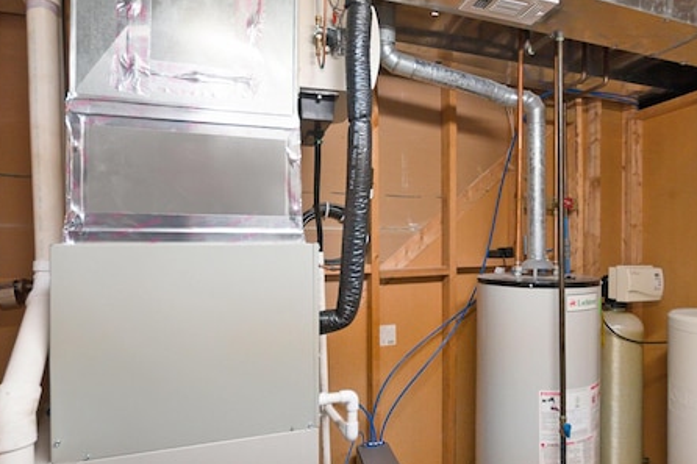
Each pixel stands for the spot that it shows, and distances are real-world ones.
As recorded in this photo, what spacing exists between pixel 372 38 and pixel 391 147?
950mm

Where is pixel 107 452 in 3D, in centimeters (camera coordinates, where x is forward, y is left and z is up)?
(94, 51, -48)

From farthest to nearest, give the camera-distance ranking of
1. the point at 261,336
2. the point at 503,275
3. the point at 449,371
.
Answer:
the point at 449,371, the point at 503,275, the point at 261,336

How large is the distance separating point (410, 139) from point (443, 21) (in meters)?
0.58

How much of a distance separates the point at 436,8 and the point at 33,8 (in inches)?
48.2

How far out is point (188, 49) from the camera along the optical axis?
1112 millimetres

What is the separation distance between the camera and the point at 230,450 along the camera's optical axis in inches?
39.1

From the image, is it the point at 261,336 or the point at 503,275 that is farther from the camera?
the point at 503,275

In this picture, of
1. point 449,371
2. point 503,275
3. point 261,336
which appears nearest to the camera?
point 261,336

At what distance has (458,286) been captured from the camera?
225 cm

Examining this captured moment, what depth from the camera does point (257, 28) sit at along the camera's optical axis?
3.77 feet

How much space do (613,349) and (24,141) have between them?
2767 mm

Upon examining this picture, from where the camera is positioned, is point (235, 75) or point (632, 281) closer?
point (235, 75)

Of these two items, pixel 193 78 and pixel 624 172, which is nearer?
pixel 193 78

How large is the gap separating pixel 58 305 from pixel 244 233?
403 millimetres

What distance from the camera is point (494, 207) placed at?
7.77 feet

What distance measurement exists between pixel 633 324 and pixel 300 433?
1.83 m

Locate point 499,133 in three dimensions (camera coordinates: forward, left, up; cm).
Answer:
(241, -91, 58)

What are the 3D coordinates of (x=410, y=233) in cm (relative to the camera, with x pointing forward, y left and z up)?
(222, -34, -1)

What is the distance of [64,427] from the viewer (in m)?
0.94

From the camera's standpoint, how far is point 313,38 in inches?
49.2

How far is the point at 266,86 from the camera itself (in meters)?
1.14

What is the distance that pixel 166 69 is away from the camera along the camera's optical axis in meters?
1.10
